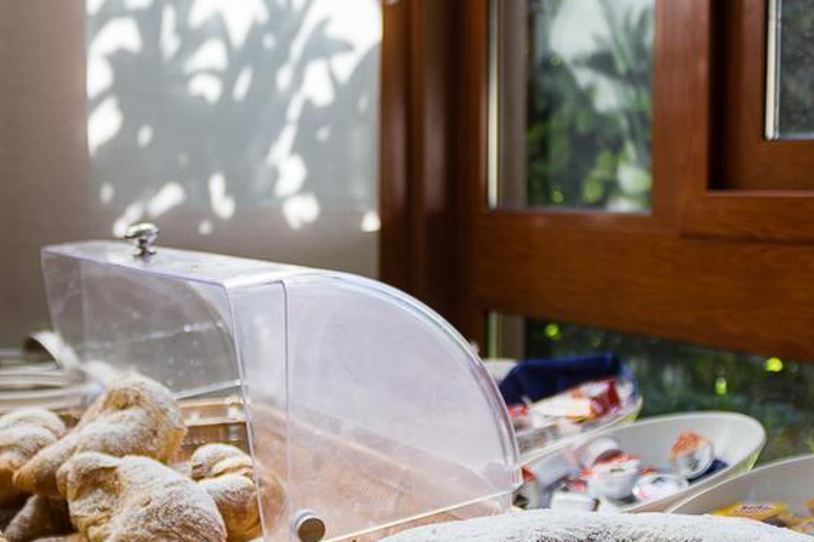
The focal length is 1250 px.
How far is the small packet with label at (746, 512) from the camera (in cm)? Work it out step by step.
Edges: (714, 510), (787, 521)
Physical size: about 6.1 cm
Size in the image = sqrt((787 - 714)^2 + (521 - 510)^2) = 74 px
Distance from the camera = focal length * physical size / size in the image = 1250 * 6.1 / 74 = 103.0 cm
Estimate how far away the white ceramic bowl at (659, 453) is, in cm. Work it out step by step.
Edges: (584, 462), (744, 415)
Physical size: about 17.5 cm
Size in the image = sqrt((744 - 584)^2 + (462 - 415)^2) = 167 px
Distance from the camera = focal length * physical size / size in the image = 1250 * 17.5 / 167 = 131.0 cm
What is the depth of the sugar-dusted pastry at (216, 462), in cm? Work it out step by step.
Edges: (187, 465), (251, 456)
Physical size: about 5.3 cm
Size in the image = sqrt((251 - 187)^2 + (465 - 456)^2) = 65 px
Distance from the camera = focal length * physical size / size in the image = 1250 * 5.3 / 65 = 101.9 cm
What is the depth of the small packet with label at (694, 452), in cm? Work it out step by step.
Edges: (691, 431), (691, 478)
Physical size: about 4.8 cm
Size in the image = 478 - 431 = 47 px
Distance from the camera = focal length * physical size / size in the image = 1250 * 4.8 / 47 = 127.7 cm
